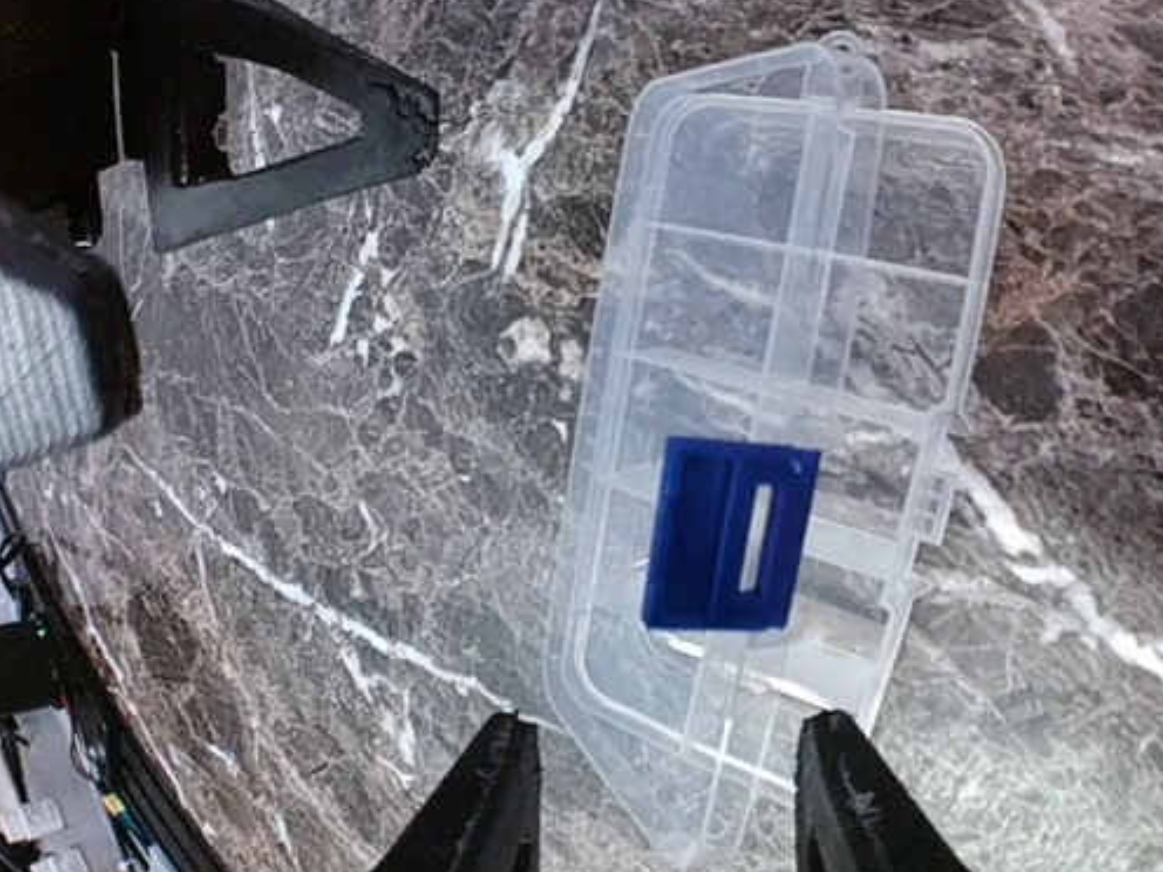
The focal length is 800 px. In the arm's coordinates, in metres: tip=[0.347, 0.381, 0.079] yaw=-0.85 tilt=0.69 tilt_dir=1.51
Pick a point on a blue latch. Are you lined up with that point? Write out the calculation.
Blue latch: at (737, 498)
Going straight down, the gripper lands at: (838, 610)
Gap right in the image ≈ 0.007 m (measured in the arm's xy plane; from this camera angle, the point appears left of the landing spot)
Gap up in the image ≈ 0.034 m
Image right, in the arm's axes = (cos(yaw), sin(yaw)) = (cos(-0.85), sin(-0.85)) = (0.660, -0.751)
Image up, in the arm's axes = (-sin(yaw), cos(yaw)) = (0.751, 0.660)
Move = gap right · image right + gap up · image up = 0.007 · (0.660, -0.751) + 0.034 · (0.751, 0.660) = (0.030, 0.017) m
New position = tip + move = (0.347, 0.381) + (0.030, 0.017) = (0.377, 0.398) m
Distance to move = √(0.030² + 0.017²) = 0.034 m
Lined up (within 0.02 m)? 0.034 ≥ 0.02, so no
